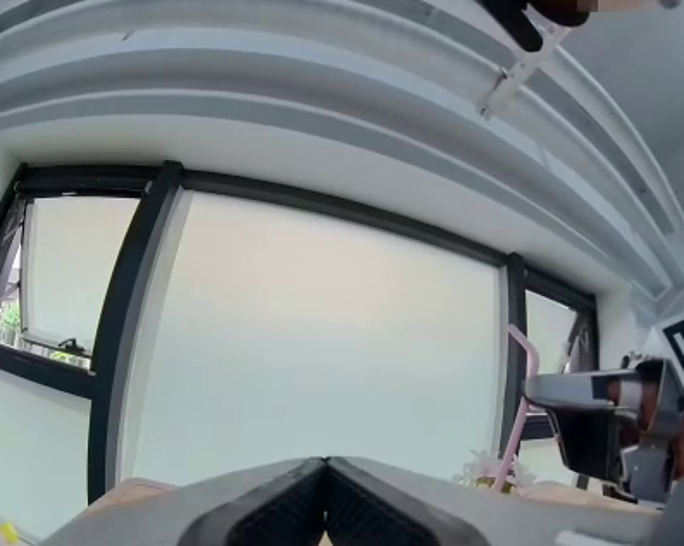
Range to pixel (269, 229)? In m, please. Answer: I'd estimate 1.062 meters.
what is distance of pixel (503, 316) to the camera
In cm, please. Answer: Approximately 121.7 centimeters.
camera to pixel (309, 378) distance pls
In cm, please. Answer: The depth is 88.4 centimeters.
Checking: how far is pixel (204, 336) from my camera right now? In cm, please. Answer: Roughly 84.3 centimeters.
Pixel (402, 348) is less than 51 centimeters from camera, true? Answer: no
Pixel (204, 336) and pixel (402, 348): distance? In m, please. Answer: 0.775 meters
